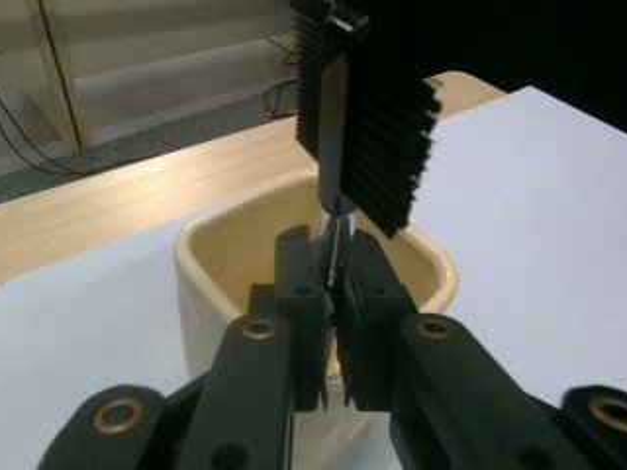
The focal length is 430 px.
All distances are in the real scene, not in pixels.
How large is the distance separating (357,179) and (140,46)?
1.435m

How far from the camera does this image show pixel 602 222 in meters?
0.374

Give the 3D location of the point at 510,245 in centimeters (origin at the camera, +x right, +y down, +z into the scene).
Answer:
(14.9, 0.8, 33.4)

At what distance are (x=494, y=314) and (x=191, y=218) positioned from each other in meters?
0.215

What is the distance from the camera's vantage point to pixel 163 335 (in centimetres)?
23.3

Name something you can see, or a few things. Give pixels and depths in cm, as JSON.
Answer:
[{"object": "cream cup", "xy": [259, 257], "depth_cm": 19.2}, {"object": "black comb-like brush", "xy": [367, 118], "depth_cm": 7.2}]

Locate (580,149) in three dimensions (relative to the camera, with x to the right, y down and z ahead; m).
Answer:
(0.274, -0.088, 0.455)

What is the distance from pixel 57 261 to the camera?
0.281 meters

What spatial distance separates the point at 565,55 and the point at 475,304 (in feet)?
2.956

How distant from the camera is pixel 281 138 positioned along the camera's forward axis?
42.7cm

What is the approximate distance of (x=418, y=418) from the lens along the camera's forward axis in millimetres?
71

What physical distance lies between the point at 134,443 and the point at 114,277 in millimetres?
227

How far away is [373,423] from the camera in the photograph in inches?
8.64

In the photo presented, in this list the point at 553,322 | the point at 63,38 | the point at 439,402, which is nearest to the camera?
the point at 439,402

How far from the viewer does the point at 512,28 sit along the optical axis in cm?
103.5

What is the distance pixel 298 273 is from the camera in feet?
0.285

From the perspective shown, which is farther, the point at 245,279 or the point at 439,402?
the point at 245,279

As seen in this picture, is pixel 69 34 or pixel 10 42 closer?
pixel 10 42
